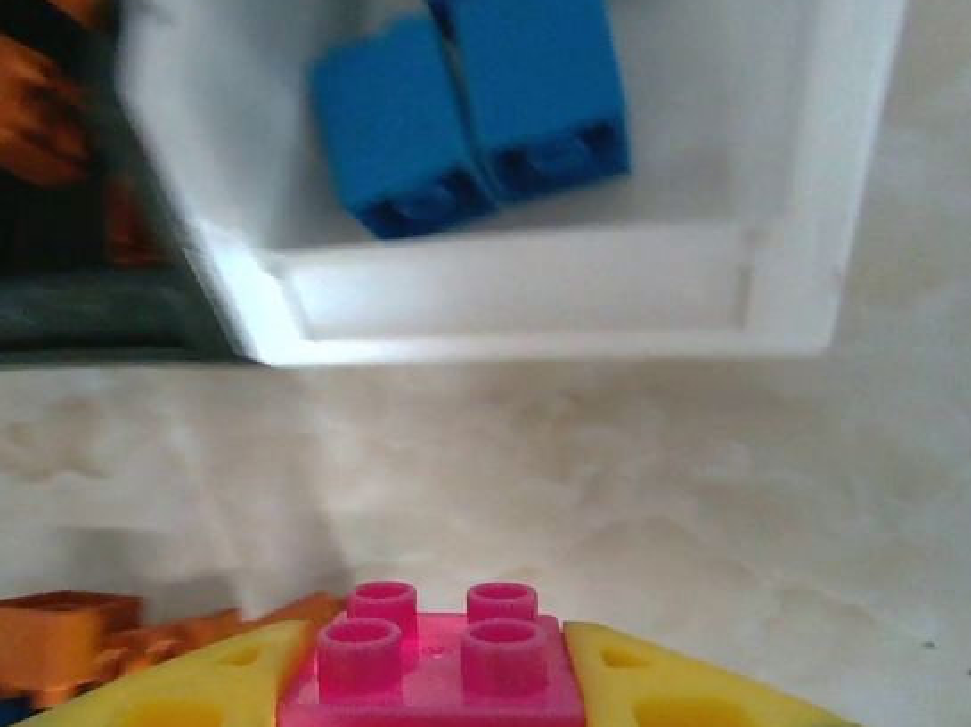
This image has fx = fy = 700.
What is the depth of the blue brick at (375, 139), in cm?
16.1
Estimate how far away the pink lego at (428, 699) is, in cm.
7.1
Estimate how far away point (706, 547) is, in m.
0.157
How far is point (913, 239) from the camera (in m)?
0.151
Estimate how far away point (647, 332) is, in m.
0.135
